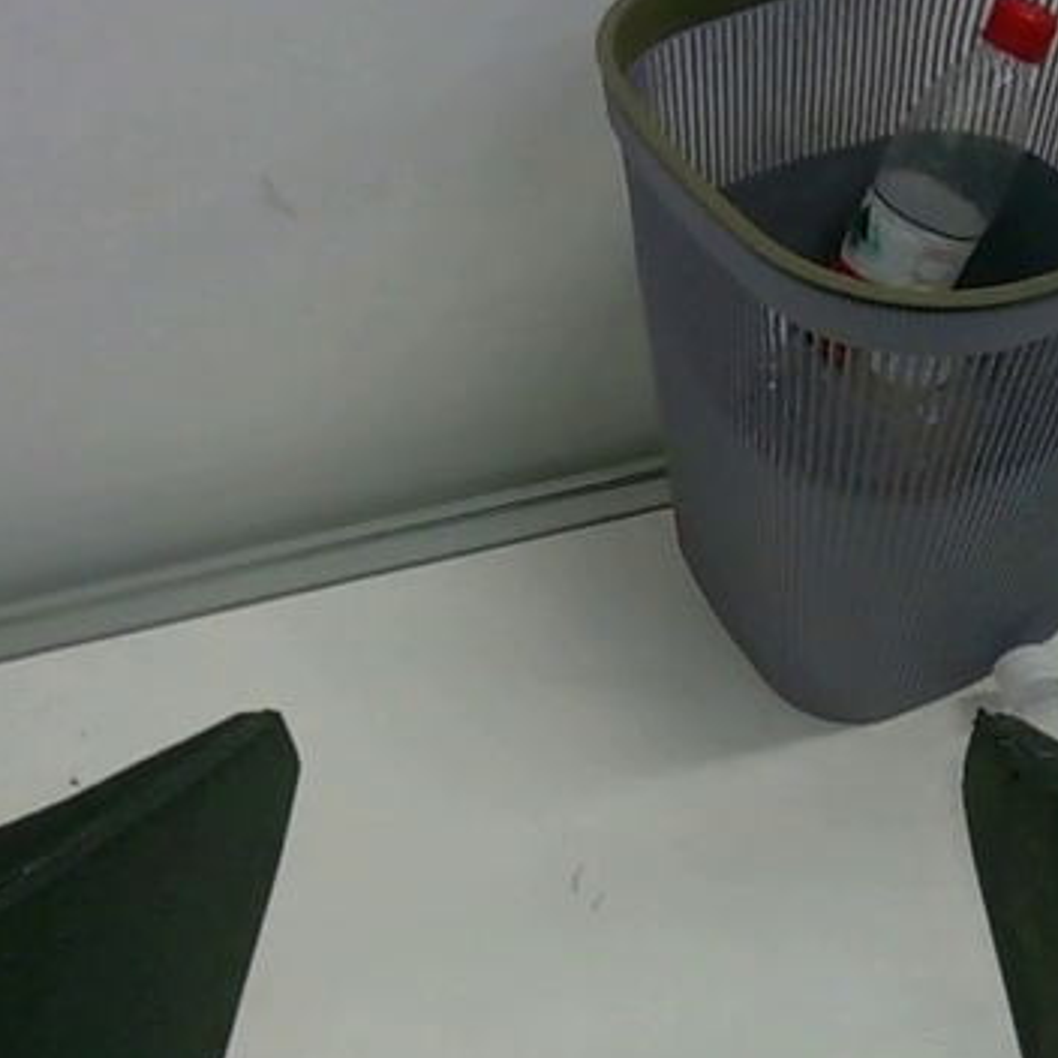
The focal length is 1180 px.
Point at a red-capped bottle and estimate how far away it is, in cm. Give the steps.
Position in the image: (942, 184)
Edge pixels: (908, 121), (1013, 173)
Span in pixels = √((1013 - 908)² + (173 - 121)²) = 117 px
Actual span ≈ 6.0 cm
Depth = focal length × actual span / span in pixels = 1180 × 6.0 / 117 = 60.5 cm
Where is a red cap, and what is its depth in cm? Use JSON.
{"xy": [1023, 28], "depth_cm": 53.5}
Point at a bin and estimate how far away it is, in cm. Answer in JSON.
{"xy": [909, 470], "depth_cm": 44.9}
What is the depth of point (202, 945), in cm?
12.3
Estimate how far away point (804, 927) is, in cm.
56.1
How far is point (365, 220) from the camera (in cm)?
60.7
